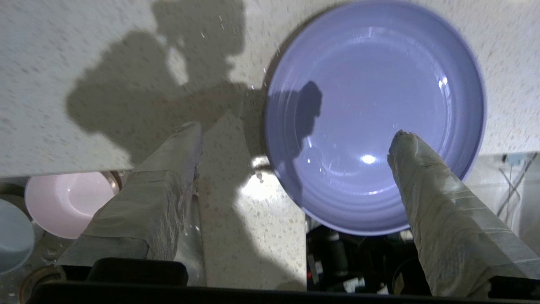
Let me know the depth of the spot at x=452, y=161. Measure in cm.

26.4

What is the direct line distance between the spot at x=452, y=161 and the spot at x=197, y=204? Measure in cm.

24.9

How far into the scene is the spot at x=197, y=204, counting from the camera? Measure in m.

0.253

